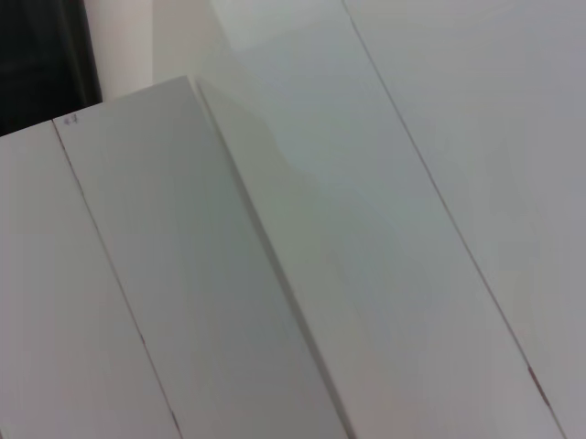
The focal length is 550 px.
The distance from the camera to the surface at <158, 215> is 147 centimetres.
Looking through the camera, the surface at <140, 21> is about 189 centimetres away.
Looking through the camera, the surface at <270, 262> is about 148 centimetres away.
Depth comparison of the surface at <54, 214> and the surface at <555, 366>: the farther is the surface at <54, 214>.
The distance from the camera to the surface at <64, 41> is 336 centimetres.
